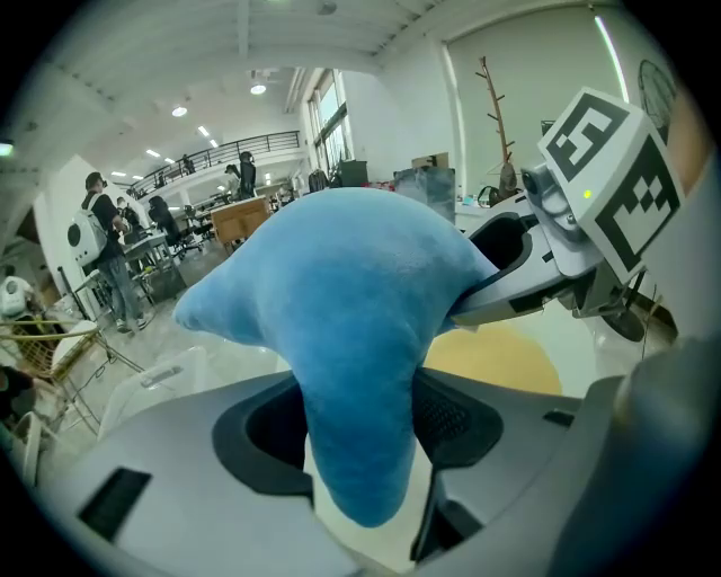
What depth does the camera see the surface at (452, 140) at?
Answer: 144 cm
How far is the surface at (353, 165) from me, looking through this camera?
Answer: 244 cm
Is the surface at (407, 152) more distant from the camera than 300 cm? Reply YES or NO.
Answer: NO
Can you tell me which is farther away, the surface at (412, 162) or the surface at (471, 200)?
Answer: the surface at (412, 162)
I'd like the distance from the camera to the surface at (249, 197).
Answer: 188 cm
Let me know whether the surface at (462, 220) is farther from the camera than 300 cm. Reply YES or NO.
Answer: NO
